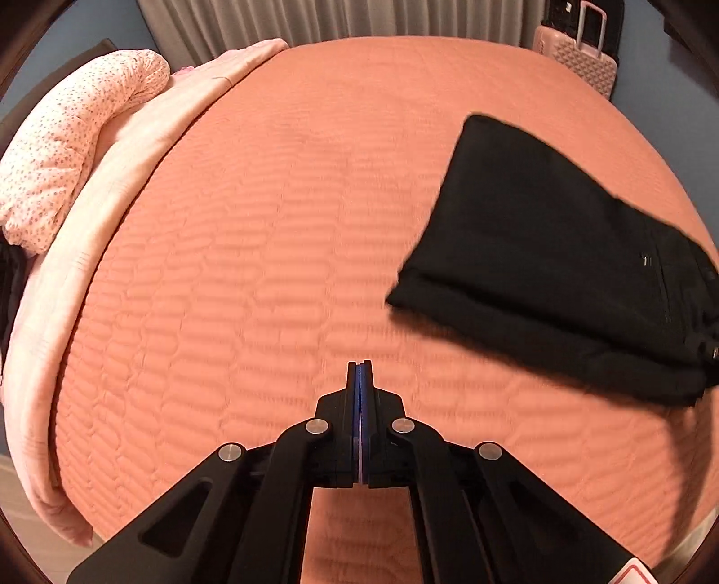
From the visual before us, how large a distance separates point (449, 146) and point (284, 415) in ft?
1.022

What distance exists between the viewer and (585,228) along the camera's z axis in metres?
0.192

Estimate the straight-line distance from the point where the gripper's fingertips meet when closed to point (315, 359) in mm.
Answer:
59

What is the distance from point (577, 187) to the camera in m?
0.217

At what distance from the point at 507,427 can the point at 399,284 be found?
0.119 meters

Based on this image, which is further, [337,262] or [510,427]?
[337,262]

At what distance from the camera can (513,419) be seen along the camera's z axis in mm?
147

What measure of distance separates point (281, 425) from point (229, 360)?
0.064m

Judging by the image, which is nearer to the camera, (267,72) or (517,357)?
(517,357)

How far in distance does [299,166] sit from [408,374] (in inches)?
9.65

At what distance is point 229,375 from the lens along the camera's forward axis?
0.596 feet

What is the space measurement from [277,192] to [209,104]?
49.2 centimetres

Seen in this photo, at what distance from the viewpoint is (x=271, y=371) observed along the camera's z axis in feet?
0.591

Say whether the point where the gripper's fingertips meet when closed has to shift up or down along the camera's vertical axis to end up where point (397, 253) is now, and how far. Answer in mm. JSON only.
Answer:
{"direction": "up", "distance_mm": 71}

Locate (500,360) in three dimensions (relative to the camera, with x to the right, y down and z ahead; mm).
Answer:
(93, 39, 166)

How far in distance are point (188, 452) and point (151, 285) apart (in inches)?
6.96

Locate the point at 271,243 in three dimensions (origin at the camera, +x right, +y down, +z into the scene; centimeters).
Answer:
(-7.8, -5.0, 23.3)

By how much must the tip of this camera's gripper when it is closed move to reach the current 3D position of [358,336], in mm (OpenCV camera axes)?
(-1, -11, 55)

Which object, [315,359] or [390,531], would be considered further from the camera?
[315,359]

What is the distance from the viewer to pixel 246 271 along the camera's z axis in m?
0.222

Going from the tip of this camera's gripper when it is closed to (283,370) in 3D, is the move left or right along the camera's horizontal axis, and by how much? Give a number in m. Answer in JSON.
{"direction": "left", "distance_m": 0.052}

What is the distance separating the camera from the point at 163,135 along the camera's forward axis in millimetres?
369

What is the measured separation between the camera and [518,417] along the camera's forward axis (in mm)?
147

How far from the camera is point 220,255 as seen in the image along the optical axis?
9.26 inches

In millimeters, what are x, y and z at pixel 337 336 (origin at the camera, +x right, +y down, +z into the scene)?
(-16, 24, 187)

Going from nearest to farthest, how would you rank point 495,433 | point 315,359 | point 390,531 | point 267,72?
point 390,531 → point 495,433 → point 315,359 → point 267,72

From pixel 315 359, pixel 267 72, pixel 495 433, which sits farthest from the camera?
pixel 267 72
